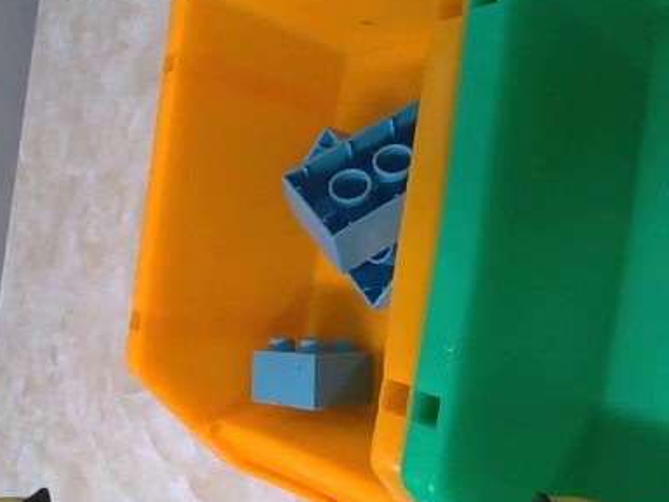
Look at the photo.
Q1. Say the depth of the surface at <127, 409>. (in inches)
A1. Looks like 14.7 inches.

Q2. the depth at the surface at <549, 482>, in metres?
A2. The depth is 0.184 metres.

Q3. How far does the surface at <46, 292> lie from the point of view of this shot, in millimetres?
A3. 460 millimetres.

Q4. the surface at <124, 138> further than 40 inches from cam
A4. No

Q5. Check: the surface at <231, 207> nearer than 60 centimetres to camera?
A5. Yes

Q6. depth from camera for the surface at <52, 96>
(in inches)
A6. Estimated at 19.0 inches.

